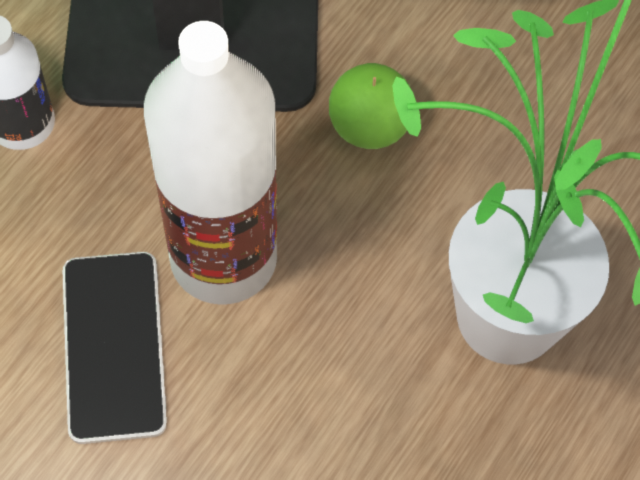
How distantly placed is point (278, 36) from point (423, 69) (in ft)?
0.429

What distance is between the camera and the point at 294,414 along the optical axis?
42.93 inches

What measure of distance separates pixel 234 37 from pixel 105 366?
1.053 feet

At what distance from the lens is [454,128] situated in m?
1.206

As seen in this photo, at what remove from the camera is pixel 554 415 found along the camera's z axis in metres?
1.095

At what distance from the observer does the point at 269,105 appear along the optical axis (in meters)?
0.933

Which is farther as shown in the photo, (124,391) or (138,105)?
(138,105)

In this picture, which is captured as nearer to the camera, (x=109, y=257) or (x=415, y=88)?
(x=109, y=257)

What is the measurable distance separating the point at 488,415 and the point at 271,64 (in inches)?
14.17

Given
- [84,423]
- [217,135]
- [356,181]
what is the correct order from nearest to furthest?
[217,135], [84,423], [356,181]

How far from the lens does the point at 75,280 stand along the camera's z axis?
1.127 m

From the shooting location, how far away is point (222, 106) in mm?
897

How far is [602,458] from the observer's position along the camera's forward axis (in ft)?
3.544

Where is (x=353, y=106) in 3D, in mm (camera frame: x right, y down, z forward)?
(27, -109, 1143)

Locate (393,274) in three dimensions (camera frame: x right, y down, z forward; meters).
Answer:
(0.060, 0.028, 1.144)

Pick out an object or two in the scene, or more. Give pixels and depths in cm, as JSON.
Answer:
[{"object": "phone", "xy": [113, 348], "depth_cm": 110.2}]

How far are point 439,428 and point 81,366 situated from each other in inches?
11.15

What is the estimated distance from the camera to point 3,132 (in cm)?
116.3
